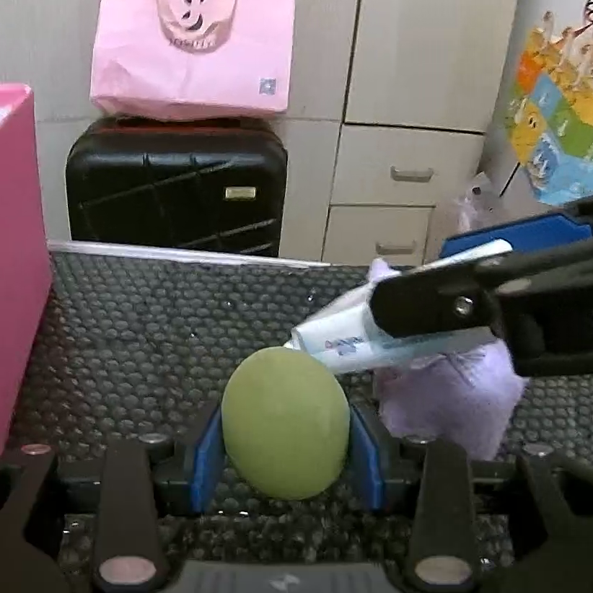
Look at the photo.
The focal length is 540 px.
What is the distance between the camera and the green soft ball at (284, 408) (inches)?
About 5.1 in from the camera.
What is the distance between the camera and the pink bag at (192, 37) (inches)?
About 30.7 in from the camera.
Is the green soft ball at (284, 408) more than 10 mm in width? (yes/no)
Yes
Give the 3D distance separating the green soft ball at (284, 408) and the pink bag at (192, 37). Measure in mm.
I get 788 mm.
